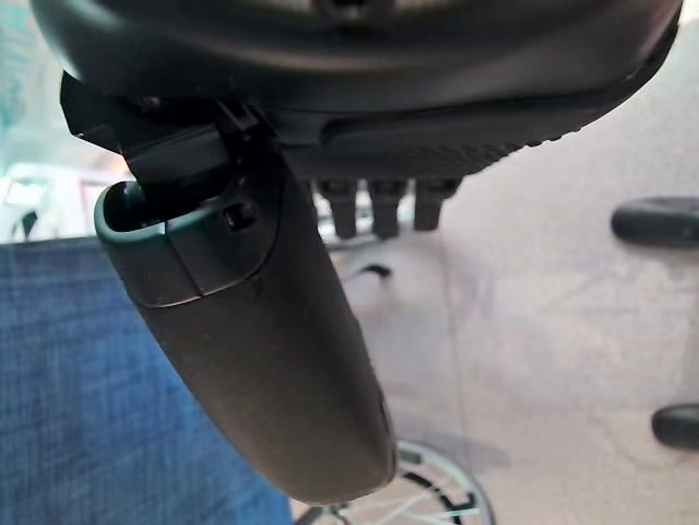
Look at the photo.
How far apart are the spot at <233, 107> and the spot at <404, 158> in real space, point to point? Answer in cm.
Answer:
3.2 cm
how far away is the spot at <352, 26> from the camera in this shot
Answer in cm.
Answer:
3.9 cm
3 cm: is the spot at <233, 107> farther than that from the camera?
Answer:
Yep
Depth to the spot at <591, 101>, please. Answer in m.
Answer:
0.049 m
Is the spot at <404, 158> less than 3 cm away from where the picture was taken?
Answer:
Nope
